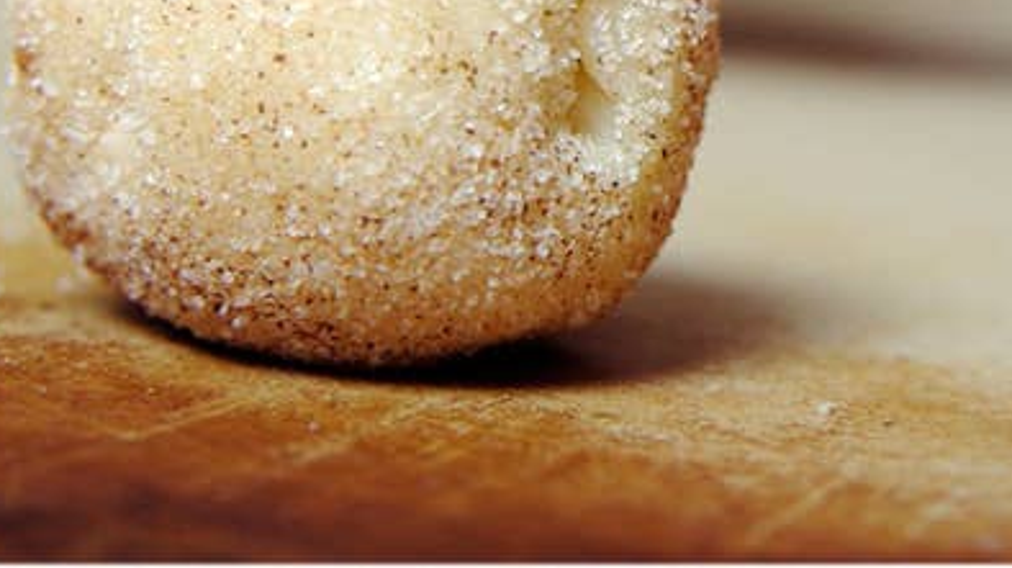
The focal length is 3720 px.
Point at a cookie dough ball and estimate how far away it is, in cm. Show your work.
Position in the image: (363, 55)
Endpoints: (14, 44), (712, 70)
Apparent size = √((712 - 14)² + (70 - 44)²) = 698 px
Actual size ≈ 3.7 cm
Depth = focal length × actual size / apparent size = 3720 × 3.7 / 698 = 19.7 cm
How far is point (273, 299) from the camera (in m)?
0.20
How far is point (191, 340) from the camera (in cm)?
20.3
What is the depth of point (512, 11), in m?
0.20
